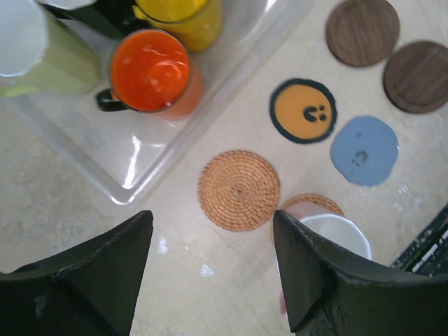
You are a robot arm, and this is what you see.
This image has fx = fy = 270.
(1) From the camera's view, which side of the pale yellow-green cup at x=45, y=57, left or right, is nearer to the gripper?
Solution: right
(2) If the image were cropped to keep only x < width / 2, would the pale yellow-green cup be cut out?
Solution: no
